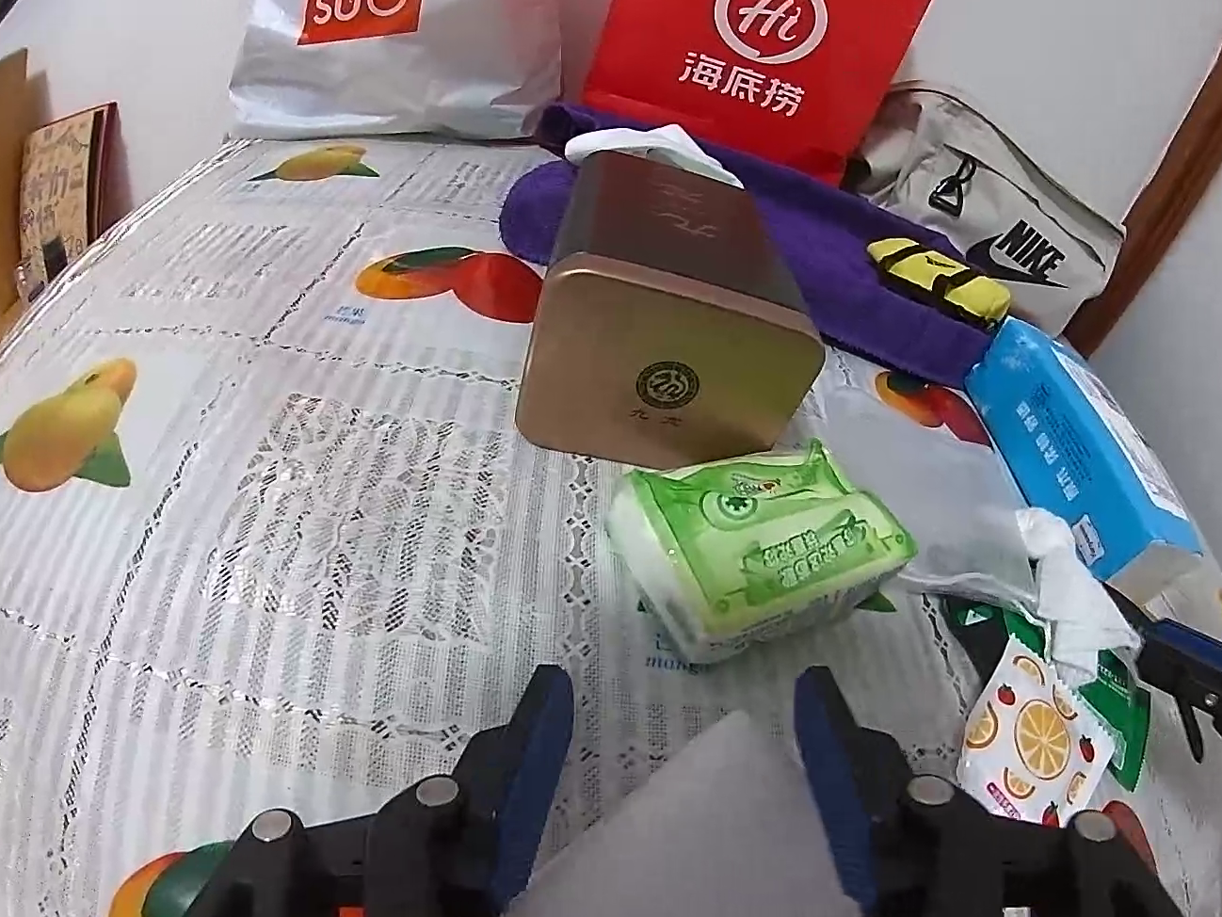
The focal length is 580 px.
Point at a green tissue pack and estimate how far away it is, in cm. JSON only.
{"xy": [760, 539], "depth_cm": 13.6}
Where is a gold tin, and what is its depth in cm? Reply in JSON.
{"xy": [666, 332], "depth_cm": 14.5}
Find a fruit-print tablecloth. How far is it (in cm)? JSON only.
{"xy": [223, 492], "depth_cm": 12.1}
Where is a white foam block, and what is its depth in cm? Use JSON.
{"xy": [666, 878], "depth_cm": 9.8}
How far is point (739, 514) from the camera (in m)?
0.139
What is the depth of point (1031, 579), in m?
0.212
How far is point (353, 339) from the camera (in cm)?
17.1
